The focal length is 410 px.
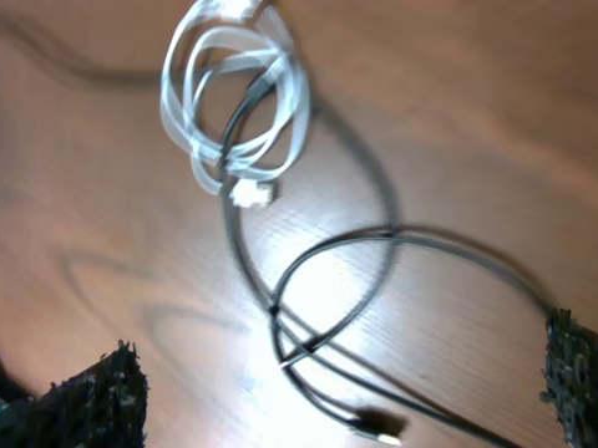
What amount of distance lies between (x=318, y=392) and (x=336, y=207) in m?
0.139

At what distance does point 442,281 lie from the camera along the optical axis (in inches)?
9.45

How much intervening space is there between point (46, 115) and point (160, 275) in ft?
0.515

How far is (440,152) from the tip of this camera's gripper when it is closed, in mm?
167

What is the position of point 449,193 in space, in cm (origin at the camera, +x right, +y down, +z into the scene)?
(8.7, -1.8, 22.8)

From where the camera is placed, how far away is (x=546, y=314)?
8.68 inches

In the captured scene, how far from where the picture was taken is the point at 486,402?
0.246 metres

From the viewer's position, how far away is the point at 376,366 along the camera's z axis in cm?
27.0

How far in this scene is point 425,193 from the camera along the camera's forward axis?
23.3 cm

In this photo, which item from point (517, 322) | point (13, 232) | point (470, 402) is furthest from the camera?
point (13, 232)

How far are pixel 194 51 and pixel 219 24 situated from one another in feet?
0.083

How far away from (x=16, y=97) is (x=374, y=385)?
35.8 centimetres

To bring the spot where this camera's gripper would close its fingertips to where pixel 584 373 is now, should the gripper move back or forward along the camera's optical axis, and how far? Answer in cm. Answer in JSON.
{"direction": "back", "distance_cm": 2.2}

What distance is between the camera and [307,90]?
0.247m

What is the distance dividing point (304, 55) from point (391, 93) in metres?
0.058

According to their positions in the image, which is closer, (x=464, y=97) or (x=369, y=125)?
(x=464, y=97)

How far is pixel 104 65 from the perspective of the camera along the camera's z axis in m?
0.301

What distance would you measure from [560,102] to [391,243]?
0.387 feet

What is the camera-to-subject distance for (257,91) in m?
0.259

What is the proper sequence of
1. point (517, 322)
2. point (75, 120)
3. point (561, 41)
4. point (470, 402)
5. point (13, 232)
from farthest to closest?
point (13, 232)
point (75, 120)
point (470, 402)
point (517, 322)
point (561, 41)

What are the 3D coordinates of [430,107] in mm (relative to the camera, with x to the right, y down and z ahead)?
(74, -65, 221)

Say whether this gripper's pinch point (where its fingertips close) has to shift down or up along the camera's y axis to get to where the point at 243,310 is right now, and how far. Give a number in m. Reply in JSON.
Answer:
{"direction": "down", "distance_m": 0.029}

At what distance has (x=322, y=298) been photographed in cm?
27.4

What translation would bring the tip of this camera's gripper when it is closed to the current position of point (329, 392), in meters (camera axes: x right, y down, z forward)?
(0.015, 0.087, 0.195)

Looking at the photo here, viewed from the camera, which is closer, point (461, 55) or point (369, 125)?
point (461, 55)

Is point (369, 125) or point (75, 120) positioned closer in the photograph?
point (369, 125)

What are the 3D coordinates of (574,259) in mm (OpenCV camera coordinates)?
(151, 19, 209)
